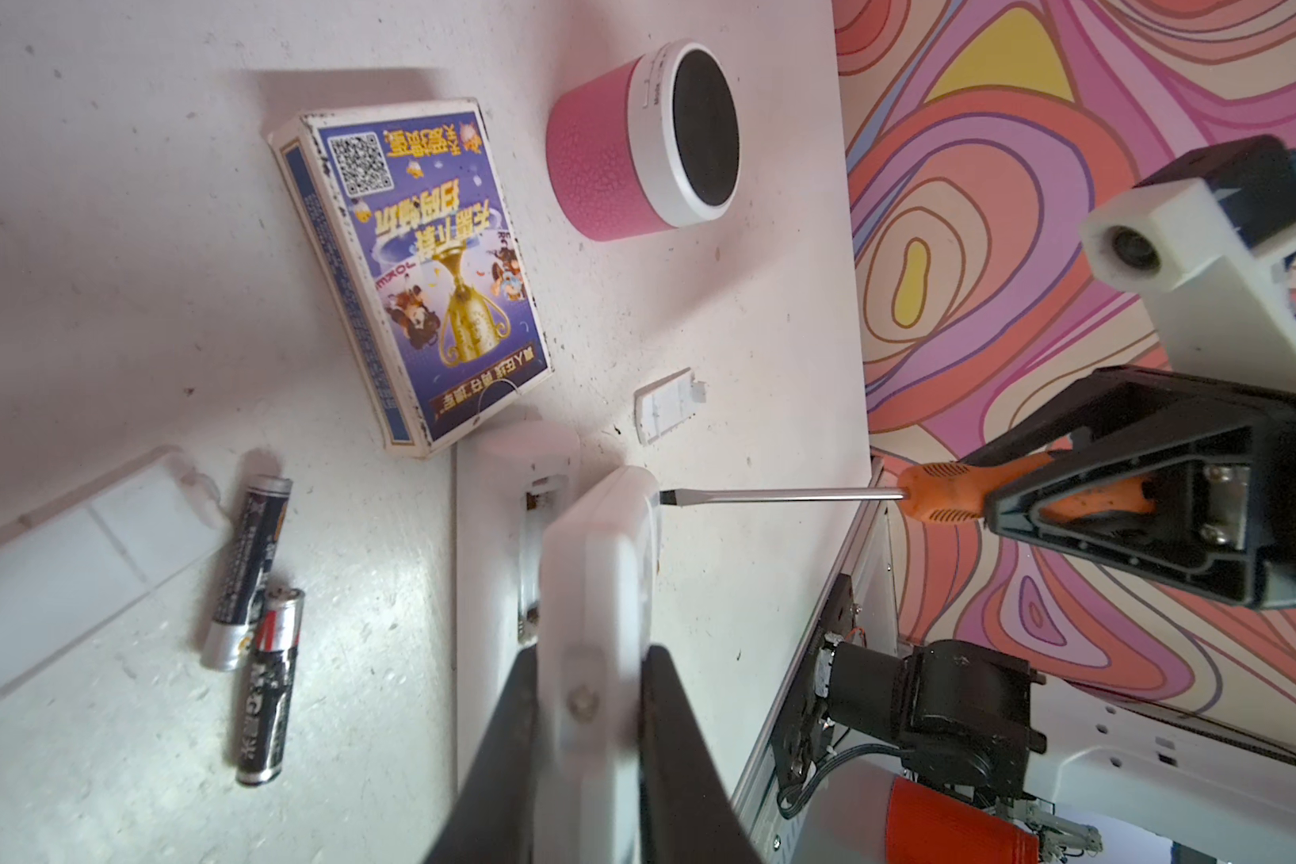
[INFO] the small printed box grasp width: 60 millimeters
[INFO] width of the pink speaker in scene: 78 millimeters
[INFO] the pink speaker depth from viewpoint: 189 millimeters
